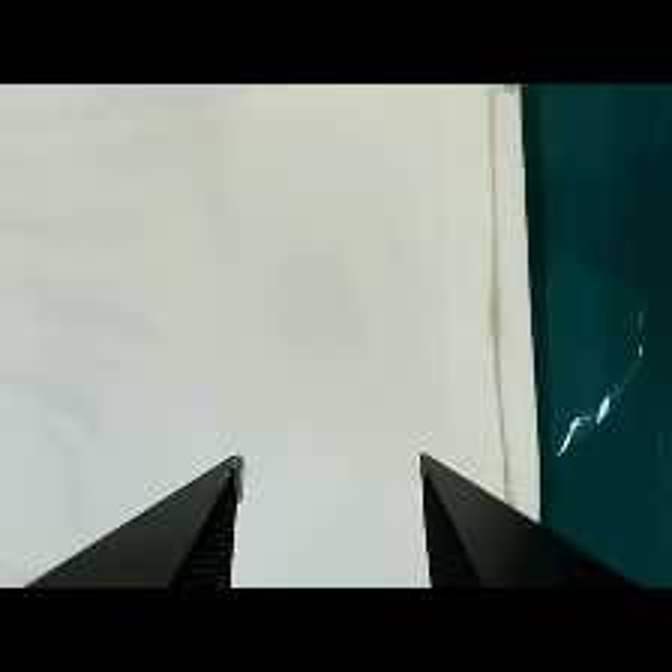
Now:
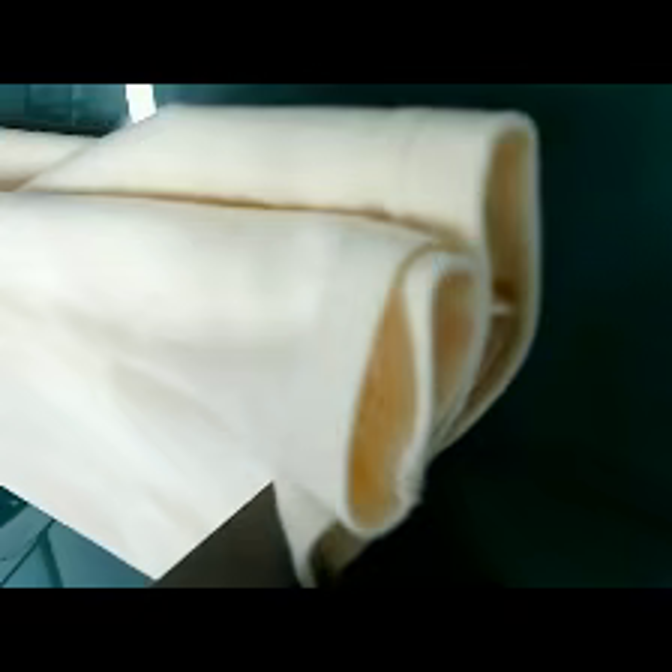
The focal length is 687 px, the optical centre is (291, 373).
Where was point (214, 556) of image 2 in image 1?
on the gripper
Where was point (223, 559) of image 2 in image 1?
on the gripper
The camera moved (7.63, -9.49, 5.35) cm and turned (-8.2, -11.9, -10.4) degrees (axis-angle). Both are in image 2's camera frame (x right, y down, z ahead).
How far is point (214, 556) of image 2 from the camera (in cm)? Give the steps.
In image 1: it moves with the camera, so can't triangulate
Depth ≈ 11.3 cm
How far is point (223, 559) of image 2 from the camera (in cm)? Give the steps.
In image 1: it moves with the camera, so can't triangulate
Depth ≈ 11.2 cm
